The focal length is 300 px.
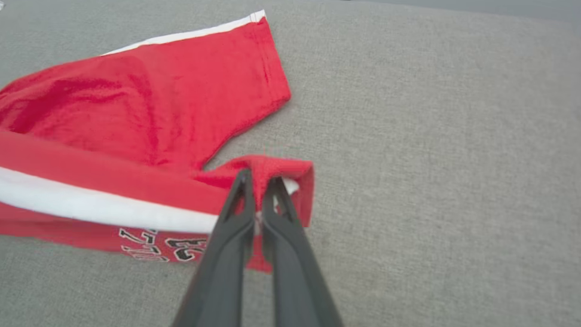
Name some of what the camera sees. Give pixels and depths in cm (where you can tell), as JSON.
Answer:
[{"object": "flat leg", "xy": [150, 99], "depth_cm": 25.8}, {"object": "printed number", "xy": [184, 254]}, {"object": "folded-over leg hem", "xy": [299, 174]}]

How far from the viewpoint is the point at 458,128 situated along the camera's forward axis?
24.8cm

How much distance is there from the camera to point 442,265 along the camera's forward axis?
201 millimetres

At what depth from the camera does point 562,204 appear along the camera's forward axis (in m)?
0.218

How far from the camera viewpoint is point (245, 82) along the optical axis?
0.893 feet

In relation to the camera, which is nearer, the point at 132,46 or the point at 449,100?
the point at 449,100

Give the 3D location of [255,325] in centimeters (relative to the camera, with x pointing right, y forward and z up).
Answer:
(-2.3, 18.9, -10.6)

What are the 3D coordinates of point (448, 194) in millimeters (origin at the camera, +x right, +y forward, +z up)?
(115, 223, -23)

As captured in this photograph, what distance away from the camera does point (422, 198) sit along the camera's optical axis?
22.1 cm

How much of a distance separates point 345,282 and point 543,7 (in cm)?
62.5

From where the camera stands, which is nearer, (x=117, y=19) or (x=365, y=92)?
(x=365, y=92)

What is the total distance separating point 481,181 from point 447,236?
53 mm

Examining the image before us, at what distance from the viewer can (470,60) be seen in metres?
0.287

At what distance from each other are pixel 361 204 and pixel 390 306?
69 mm

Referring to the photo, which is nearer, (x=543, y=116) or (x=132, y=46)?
(x=543, y=116)

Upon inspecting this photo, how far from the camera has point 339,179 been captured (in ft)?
0.752

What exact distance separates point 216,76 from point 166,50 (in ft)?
0.218

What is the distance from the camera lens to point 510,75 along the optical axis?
0.903ft
